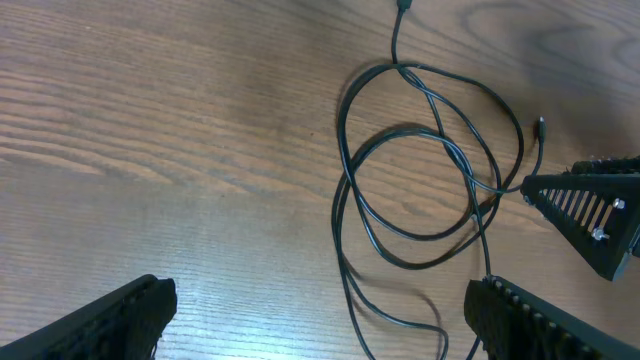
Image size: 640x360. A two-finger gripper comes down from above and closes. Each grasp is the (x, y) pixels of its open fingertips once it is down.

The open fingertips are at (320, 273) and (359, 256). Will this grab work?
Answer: Yes

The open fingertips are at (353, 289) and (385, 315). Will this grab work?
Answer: No

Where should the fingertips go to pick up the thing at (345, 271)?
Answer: [[327, 280], [356, 265]]

